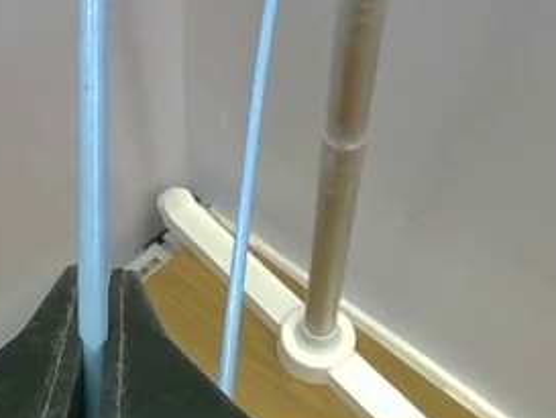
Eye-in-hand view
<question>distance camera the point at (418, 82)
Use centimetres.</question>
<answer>49.4 cm</answer>
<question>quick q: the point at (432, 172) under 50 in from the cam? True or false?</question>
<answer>true</answer>
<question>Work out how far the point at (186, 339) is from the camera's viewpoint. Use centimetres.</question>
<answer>64.3 cm</answer>
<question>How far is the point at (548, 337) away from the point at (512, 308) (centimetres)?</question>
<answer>2.8 cm</answer>
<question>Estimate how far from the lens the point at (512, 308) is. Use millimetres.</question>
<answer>560 mm</answer>
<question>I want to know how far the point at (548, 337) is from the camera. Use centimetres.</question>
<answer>55.3 cm</answer>
